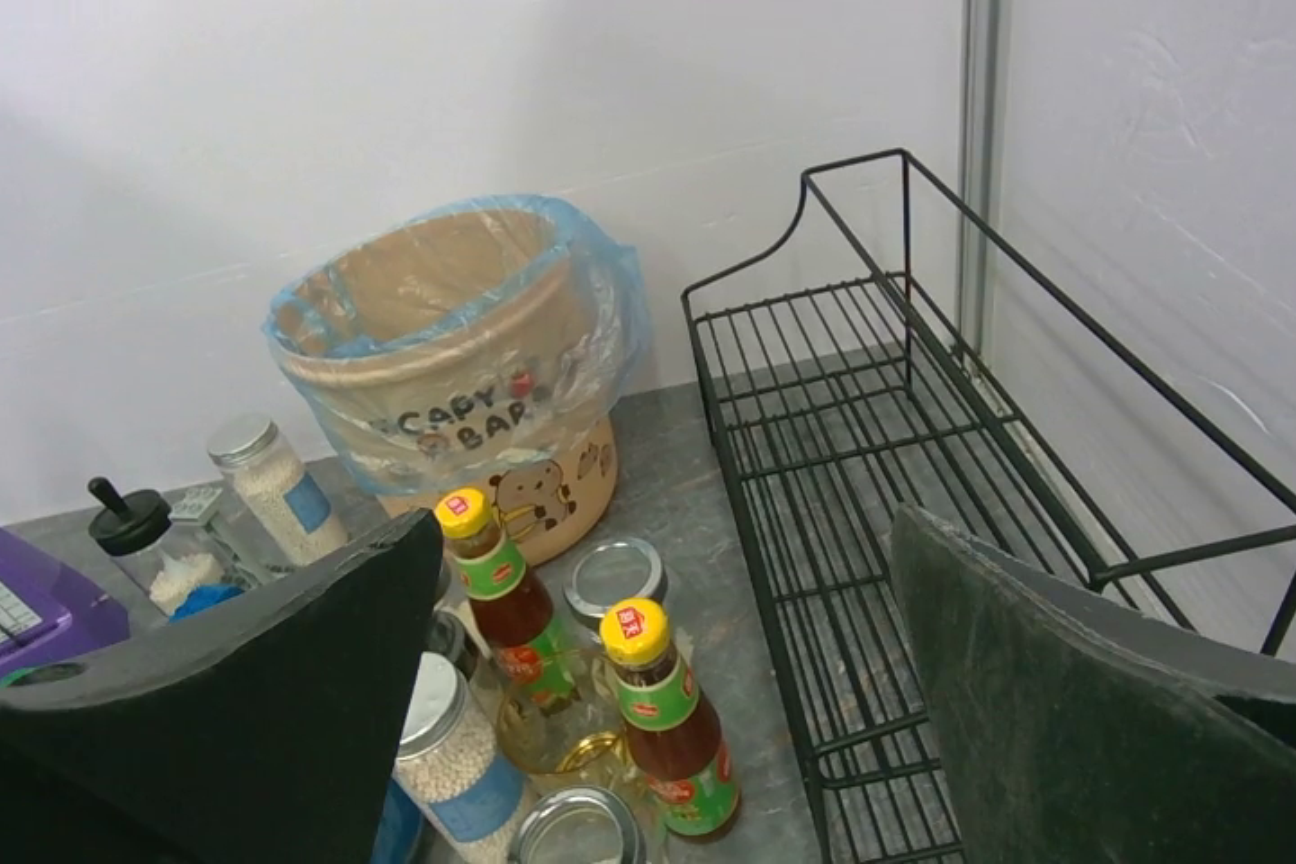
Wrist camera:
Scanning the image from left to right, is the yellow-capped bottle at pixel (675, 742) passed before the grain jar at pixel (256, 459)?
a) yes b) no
b
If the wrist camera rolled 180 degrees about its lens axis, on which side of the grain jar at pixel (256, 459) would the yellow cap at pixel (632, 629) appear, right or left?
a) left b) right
a
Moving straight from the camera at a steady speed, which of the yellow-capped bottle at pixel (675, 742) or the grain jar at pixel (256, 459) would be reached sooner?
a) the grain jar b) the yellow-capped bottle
b
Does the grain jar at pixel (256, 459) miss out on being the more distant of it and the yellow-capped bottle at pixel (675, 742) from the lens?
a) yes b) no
b
